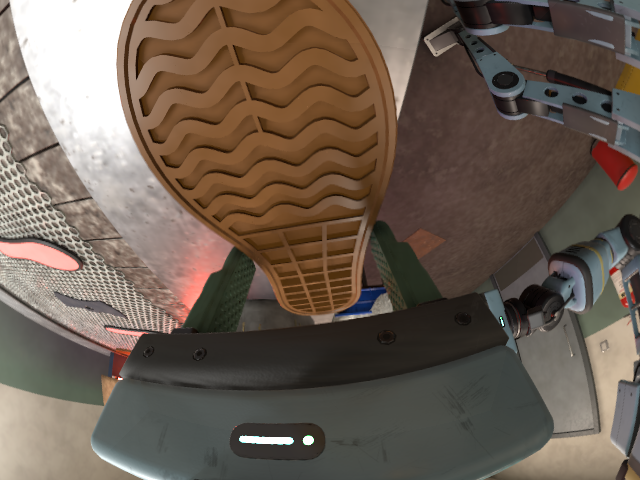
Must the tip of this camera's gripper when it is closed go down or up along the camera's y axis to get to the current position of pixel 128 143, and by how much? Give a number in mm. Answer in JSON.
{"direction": "up", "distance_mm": 70}

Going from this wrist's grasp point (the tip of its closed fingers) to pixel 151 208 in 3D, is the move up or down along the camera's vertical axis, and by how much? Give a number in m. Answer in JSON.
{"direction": "up", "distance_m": 0.031}

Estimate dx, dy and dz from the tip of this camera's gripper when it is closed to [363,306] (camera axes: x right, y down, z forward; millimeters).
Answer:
(158, 228, 699)

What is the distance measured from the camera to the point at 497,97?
0.40m

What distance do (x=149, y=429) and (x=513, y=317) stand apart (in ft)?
1.38

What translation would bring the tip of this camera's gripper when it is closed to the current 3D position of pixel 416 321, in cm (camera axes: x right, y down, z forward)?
(3.1, 1.6, -9.4)

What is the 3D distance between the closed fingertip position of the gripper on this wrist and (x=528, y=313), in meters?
0.31

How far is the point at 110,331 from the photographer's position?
1.828 feet

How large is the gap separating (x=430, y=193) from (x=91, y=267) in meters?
1.46

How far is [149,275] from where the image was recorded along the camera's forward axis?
293 millimetres

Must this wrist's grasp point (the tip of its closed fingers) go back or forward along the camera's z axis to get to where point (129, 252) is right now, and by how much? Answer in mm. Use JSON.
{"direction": "forward", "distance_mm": 93}

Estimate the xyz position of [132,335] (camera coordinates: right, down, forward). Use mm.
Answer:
(-562, 286, 571)

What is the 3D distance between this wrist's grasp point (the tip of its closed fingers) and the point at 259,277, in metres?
0.16

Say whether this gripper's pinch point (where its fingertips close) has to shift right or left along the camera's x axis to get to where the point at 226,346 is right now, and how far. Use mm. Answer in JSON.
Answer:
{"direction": "left", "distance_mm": 19}

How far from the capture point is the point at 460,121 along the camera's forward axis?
92.6 cm

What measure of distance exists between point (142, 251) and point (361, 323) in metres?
0.26

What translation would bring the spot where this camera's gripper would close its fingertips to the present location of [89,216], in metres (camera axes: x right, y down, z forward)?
(-0.236, -0.029, 0.033)

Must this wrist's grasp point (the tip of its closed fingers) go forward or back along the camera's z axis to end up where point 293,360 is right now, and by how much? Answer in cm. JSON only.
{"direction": "back", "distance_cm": 9.7}

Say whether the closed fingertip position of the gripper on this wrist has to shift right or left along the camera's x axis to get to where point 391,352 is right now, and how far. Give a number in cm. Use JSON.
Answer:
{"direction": "right", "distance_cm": 2.3}

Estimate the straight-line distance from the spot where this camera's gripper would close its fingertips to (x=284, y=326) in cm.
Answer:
20.9
